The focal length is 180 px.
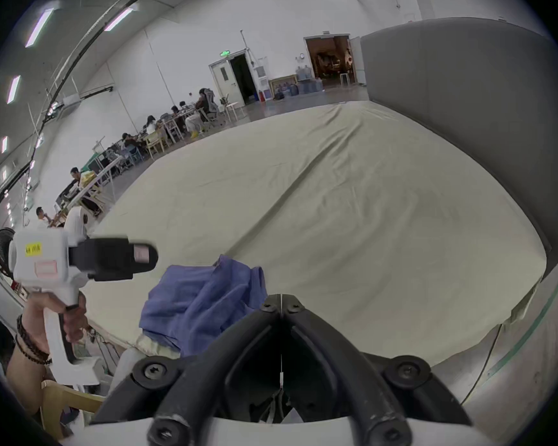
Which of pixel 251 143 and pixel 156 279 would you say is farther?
pixel 251 143

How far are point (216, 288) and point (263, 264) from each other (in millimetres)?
102

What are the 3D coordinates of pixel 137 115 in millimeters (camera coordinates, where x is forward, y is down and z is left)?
(5489, -4667, 6242)

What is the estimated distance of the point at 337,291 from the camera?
27.1 cm

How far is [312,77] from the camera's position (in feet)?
15.935

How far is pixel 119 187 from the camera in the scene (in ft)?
12.719

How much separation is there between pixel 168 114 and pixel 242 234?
807.5 centimetres

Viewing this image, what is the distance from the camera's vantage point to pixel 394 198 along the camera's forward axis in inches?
14.49

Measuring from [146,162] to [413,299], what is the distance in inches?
239.89

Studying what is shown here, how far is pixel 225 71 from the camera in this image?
4.905 meters

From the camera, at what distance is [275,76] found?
16.683ft

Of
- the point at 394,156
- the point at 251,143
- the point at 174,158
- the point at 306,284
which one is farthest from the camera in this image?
the point at 174,158

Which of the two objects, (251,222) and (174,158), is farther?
(174,158)

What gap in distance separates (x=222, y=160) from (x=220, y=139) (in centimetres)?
46.5

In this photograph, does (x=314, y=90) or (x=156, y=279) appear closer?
(x=156, y=279)

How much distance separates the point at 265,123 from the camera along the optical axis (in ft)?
3.687

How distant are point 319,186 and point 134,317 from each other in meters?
0.586

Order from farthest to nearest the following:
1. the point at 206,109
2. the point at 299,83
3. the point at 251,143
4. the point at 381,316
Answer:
the point at 299,83
the point at 206,109
the point at 251,143
the point at 381,316

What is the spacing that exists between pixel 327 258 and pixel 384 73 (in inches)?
44.39

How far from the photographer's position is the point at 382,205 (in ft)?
1.196

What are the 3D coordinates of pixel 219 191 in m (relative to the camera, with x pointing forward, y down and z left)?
(0.597, -0.106, 0.204)

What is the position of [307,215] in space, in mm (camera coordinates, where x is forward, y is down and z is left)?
(406, -17, -64)

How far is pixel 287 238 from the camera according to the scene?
14.78 inches
